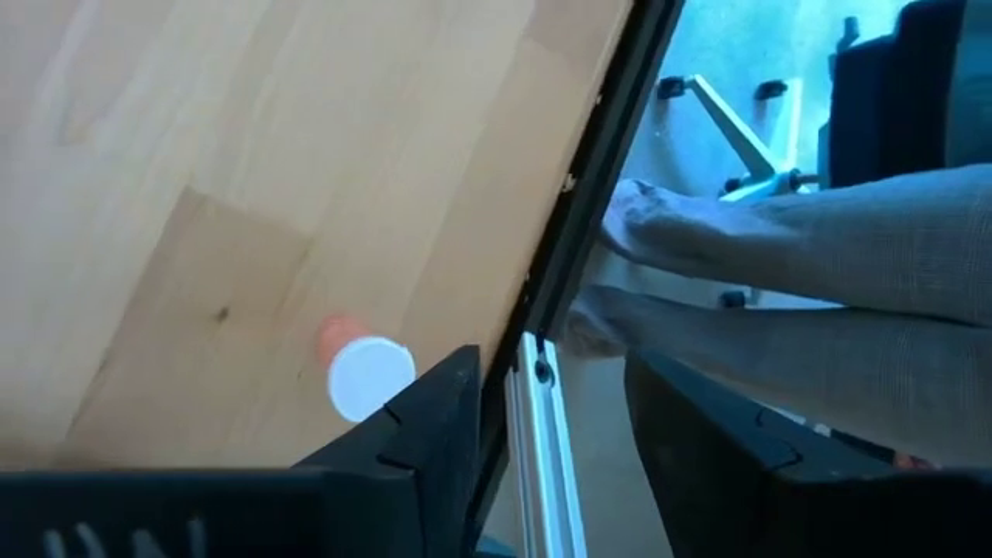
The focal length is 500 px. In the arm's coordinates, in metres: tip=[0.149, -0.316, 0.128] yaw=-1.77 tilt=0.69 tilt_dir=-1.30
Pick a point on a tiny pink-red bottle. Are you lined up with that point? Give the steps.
Tiny pink-red bottle: at (365, 377)
Where the gripper would land if lowered vertically: (362, 319)
Gap right in the image ≈ -0.021 m
Gap up in the image ≈ -0.009 m
Image right, in the arm's axes = (cos(yaw), sin(yaw)) = (cos(-1.77), sin(-1.77)) = (-0.198, -0.980)
Image up, in the arm's axes = (-sin(yaw), cos(yaw)) = (0.980, -0.198)
Move = gap right × image right + gap up × image up = -0.021 × (-0.198, -0.980) + (-0.009) × (0.980, -0.198) = (-0.005, 0.022) m
Goal = tip + move = (0.149, -0.316) + (-0.005, 0.022) = (0.144, -0.294) m
Distance to move = √((-0.005)² + 0.022²) = 0.023 m
Lined up (within 0.02 m)? 0.023 ≥ 0.02, so no
